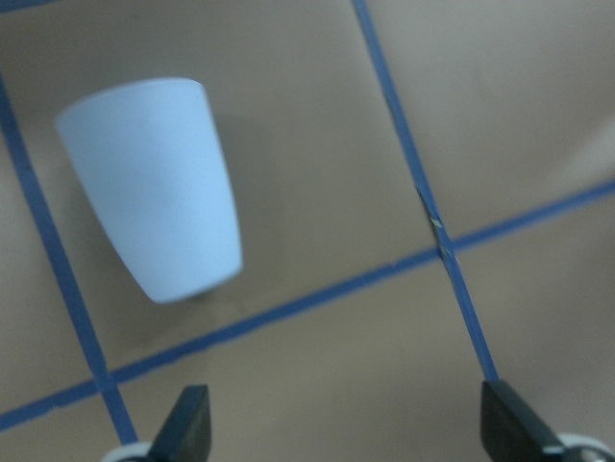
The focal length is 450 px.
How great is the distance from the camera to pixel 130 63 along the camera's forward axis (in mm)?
285

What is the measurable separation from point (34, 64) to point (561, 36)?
380mm

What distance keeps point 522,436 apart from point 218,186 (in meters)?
0.182

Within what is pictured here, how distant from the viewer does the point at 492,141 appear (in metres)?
0.332

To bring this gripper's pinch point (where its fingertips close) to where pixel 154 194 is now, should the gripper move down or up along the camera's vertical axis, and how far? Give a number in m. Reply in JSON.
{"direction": "up", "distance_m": 0.077}

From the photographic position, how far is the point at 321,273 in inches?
11.90

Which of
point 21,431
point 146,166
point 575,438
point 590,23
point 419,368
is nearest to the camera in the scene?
point 146,166

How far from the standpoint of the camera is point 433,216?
31.9 centimetres

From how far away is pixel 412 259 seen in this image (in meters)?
0.315

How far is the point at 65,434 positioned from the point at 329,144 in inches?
9.66

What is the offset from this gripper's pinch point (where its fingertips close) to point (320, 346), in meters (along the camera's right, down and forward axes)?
(-0.004, 0.018, 0.139)

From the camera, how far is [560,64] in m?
0.348

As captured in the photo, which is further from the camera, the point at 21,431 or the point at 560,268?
the point at 560,268

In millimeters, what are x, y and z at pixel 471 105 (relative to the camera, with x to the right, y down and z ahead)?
(120, -94, 330)

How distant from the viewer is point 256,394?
290 mm

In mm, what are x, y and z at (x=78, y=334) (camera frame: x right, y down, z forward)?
(-140, 62, 271)

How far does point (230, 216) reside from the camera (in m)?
0.251

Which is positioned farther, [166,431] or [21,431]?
[21,431]

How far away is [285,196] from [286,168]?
1.9 centimetres

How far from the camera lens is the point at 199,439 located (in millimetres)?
132

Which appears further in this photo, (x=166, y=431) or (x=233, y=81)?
(x=233, y=81)

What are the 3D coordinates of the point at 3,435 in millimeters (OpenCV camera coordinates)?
(-179, 119, 260)

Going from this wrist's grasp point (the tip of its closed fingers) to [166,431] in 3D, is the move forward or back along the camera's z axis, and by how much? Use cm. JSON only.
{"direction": "back", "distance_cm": 4.4}

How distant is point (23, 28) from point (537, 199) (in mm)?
369

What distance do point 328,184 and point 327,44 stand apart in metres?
0.098

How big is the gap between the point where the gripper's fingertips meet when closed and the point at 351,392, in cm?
15.1

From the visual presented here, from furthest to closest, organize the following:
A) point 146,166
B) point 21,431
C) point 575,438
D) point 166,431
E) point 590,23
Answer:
point 590,23 > point 575,438 > point 21,431 > point 146,166 > point 166,431
